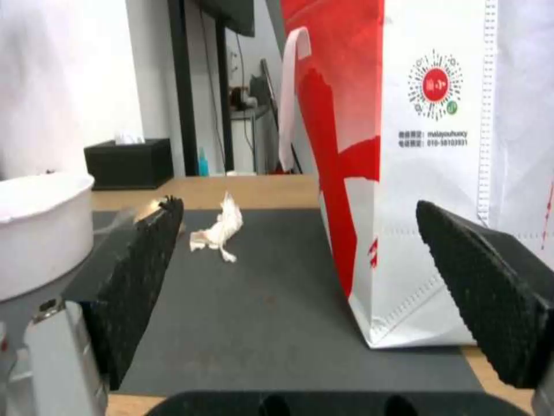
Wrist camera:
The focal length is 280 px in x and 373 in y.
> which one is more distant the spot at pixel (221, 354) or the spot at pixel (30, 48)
spot at pixel (30, 48)
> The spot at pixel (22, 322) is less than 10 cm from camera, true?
no
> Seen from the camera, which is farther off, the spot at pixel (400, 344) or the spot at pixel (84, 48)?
spot at pixel (84, 48)
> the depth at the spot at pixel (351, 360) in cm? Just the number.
28.5
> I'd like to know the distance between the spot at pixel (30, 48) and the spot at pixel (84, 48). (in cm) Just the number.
17.7
